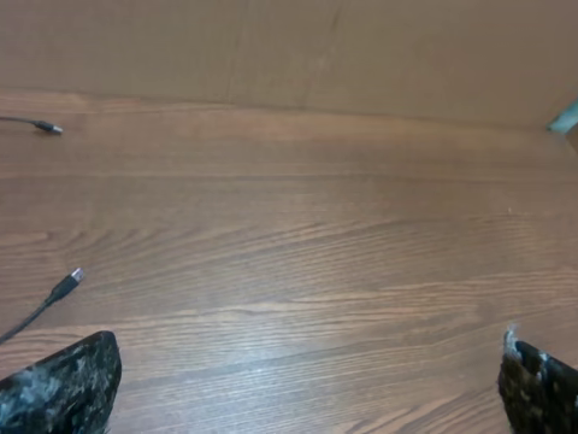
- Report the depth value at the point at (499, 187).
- Roughly 78.5 cm from the viewpoint.
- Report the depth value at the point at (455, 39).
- Roughly 68.5 cm from the viewpoint.
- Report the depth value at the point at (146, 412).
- Roughly 42.0 cm from the viewpoint.
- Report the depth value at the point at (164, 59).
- Roughly 61.9 cm from the viewpoint.
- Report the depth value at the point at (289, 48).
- Roughly 64.1 cm from the viewpoint.
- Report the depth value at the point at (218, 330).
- Roughly 48.5 cm from the viewpoint.
